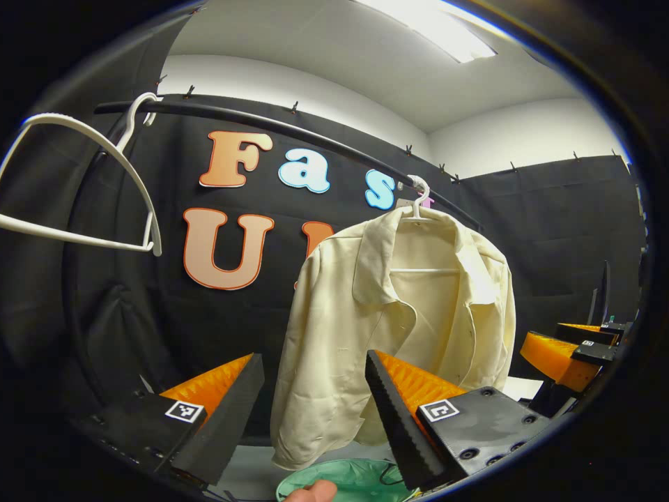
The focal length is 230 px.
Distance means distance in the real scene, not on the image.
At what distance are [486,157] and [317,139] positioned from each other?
232.4 cm

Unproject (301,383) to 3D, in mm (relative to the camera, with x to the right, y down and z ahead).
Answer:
(-47, 237, 290)

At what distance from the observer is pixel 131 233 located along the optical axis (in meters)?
0.558

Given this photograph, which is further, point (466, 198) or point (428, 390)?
point (466, 198)

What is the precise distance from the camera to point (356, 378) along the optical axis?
0.324 metres

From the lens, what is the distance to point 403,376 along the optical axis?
0.366ft

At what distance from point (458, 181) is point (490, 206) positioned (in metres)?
0.361

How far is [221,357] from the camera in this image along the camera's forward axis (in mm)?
679

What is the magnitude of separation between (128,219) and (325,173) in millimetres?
869

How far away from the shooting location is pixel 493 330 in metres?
0.315

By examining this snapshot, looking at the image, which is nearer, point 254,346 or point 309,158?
point 254,346

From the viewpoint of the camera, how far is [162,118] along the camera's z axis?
1.967ft

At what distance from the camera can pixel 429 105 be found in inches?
70.58

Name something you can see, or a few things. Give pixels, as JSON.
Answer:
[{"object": "green laundry hamper", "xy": [357, 480]}, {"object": "empty white hanger", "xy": [77, 180]}]

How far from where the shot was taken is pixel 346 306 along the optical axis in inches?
13.59

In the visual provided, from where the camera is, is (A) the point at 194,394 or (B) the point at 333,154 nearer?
(A) the point at 194,394

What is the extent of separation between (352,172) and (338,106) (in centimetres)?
114.8

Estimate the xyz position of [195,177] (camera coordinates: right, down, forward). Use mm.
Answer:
(-533, -332, 702)
